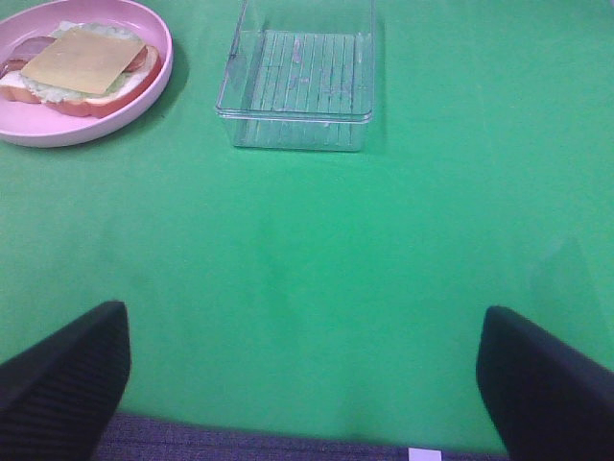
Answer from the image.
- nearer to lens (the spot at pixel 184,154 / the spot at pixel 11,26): The spot at pixel 184,154.
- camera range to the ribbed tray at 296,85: 470 mm.
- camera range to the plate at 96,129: 420 mm.
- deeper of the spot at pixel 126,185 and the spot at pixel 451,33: The spot at pixel 451,33.
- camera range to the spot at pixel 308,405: 307 mm.
